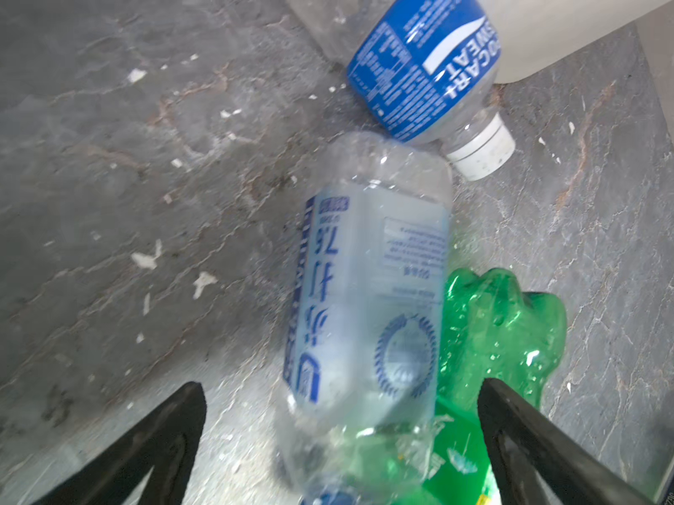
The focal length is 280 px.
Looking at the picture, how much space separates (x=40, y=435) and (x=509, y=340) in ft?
0.634

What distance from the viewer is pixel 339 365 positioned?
0.319 ft

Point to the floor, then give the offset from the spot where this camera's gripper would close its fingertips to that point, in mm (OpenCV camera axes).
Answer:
(114, 175), offset (-95, -77, 23)

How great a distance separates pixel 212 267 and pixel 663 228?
44.4 centimetres

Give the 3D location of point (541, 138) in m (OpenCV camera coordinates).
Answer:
(0.170, -0.088, 0.226)

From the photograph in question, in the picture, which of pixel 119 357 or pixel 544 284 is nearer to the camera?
pixel 119 357

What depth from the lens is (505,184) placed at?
20.8 centimetres

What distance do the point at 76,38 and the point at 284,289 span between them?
13.2 cm

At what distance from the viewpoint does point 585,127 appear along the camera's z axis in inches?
9.84

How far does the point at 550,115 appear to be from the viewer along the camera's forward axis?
0.231m

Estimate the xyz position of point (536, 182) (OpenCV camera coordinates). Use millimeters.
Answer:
(161, -53, 221)

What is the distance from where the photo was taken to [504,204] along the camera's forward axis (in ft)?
0.678

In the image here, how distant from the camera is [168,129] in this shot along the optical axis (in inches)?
5.01

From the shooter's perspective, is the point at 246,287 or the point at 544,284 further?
the point at 544,284

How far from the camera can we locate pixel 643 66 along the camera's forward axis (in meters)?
0.300

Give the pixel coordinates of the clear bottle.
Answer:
(368, 284)

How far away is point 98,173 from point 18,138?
0.027 meters

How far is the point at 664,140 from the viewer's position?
1.013 feet

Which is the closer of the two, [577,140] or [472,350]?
[472,350]
